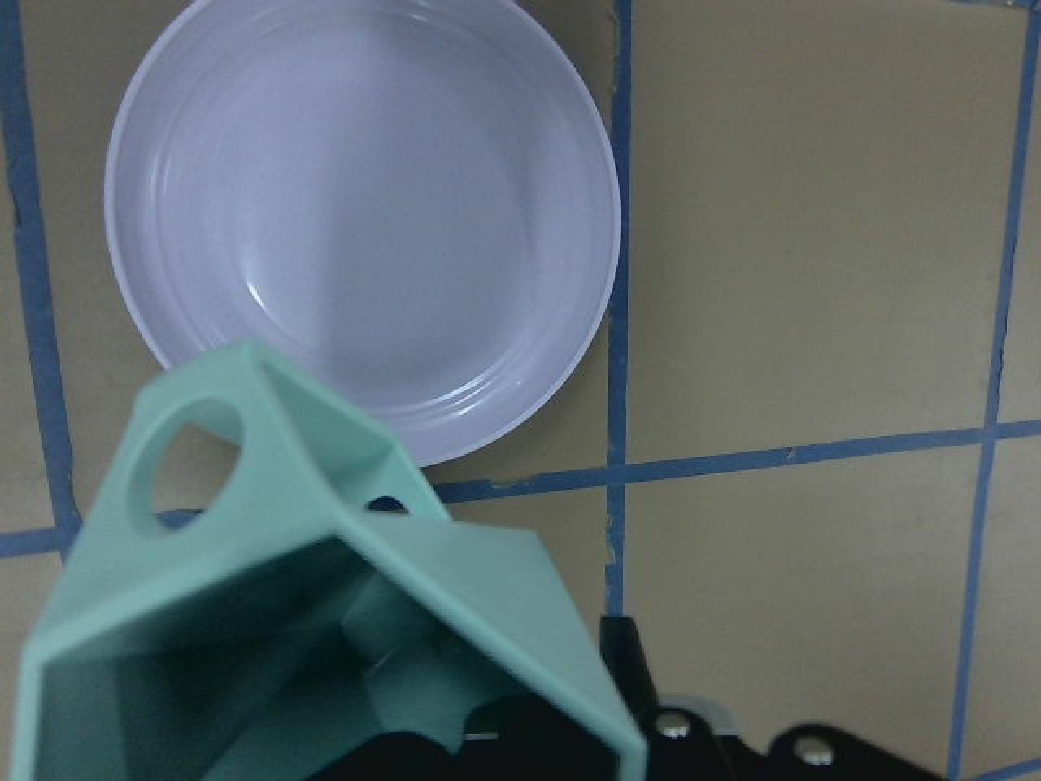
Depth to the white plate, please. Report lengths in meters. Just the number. 0.313
